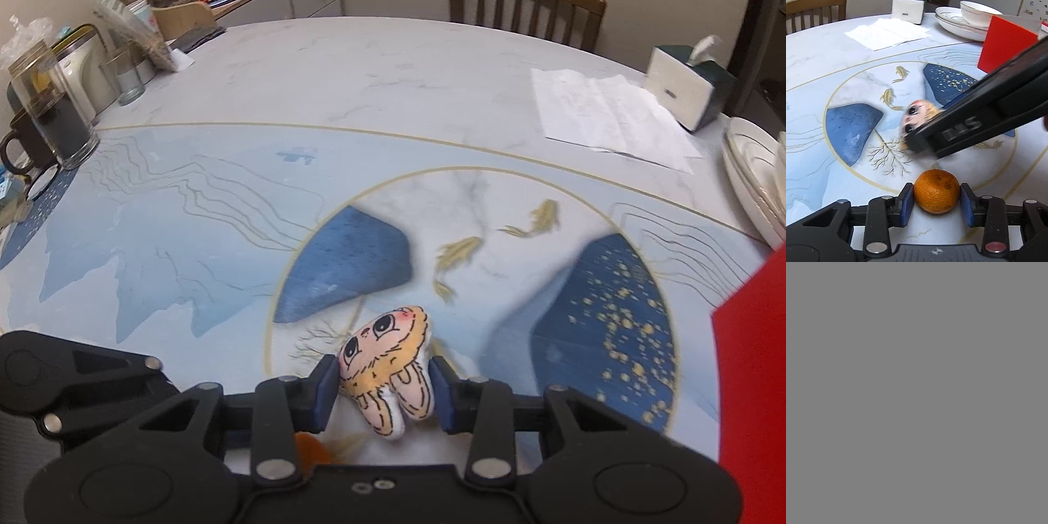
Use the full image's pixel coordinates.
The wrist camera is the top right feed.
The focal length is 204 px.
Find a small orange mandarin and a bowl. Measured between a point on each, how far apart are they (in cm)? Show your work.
Small orange mandarin: pixel (937, 191), depth ~ 13.7 cm
Bowl: pixel (978, 14), depth ~ 41.1 cm
Offset across the image ~ 34.9 cm
Depth offset = 41.1 - 13.7 = 27.4 cm
Total distance = sqrt(offset across the image**2 + depth offset**2) = sqrt(34.9**2 + 27.4**2) = 44.4 cm
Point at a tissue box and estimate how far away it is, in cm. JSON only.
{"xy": [908, 7], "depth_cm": 45.7}
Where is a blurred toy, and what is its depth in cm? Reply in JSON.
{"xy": [915, 117], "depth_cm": 18.5}
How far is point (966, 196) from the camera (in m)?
0.12
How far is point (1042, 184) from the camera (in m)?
0.20
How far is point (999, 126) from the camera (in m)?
0.08
